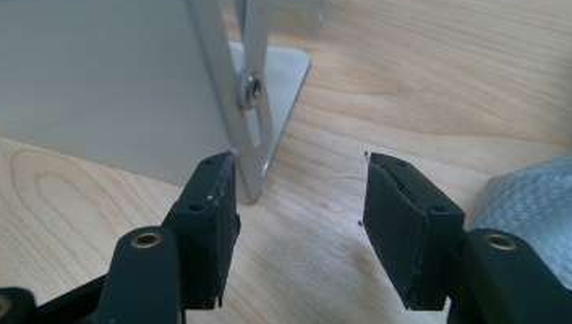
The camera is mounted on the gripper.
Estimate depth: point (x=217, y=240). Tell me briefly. The depth is 74mm.
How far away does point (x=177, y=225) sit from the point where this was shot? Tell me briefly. 70mm.
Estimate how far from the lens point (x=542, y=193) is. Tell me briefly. 110mm or so.
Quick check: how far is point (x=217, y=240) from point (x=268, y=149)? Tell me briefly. About 67mm.
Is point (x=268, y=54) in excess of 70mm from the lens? yes
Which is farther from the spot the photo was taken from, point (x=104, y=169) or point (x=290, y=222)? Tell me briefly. Point (x=104, y=169) is further.
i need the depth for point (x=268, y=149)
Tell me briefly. Roughly 137mm.
